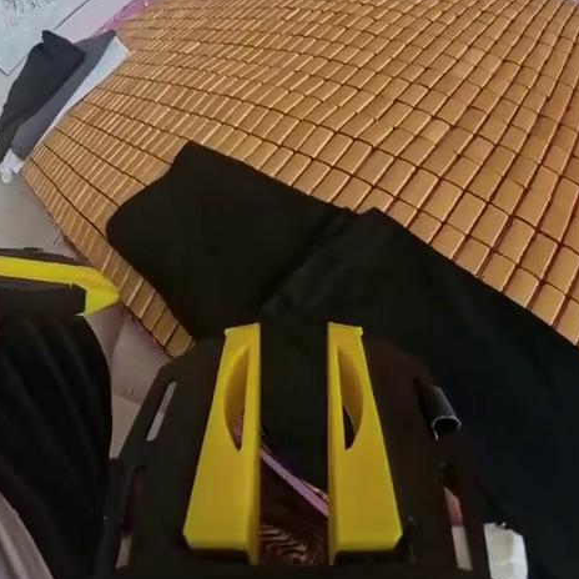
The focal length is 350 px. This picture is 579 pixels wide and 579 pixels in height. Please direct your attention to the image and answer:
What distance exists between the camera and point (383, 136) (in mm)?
342

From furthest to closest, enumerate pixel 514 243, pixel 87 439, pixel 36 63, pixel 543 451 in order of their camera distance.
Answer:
1. pixel 36 63
2. pixel 87 439
3. pixel 514 243
4. pixel 543 451

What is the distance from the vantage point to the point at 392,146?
33.3cm

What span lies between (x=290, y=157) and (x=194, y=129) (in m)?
0.161

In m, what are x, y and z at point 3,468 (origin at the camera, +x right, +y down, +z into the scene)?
(-0.240, 0.140, 0.208)

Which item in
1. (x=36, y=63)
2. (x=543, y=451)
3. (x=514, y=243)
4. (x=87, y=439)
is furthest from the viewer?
(x=36, y=63)

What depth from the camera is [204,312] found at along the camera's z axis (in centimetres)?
31.8

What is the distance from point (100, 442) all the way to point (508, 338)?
41.9 centimetres

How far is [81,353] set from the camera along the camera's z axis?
1.204 ft

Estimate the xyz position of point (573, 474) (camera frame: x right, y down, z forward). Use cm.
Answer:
(20.7, 12.9, 18.0)

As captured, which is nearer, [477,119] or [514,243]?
[514,243]

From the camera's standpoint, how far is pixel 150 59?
0.585 m

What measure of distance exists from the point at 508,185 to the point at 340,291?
0.628 ft

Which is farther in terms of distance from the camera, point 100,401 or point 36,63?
point 36,63

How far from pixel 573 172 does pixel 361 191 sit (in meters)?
0.221

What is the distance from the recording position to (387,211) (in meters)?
0.307

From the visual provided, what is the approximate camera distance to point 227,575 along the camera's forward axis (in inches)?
1.69

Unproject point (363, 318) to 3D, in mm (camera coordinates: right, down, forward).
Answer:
(59, 23, 274)

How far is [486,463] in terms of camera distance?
0.675ft

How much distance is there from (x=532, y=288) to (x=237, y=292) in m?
0.252

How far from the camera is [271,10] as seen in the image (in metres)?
0.529

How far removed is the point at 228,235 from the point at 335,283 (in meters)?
0.120
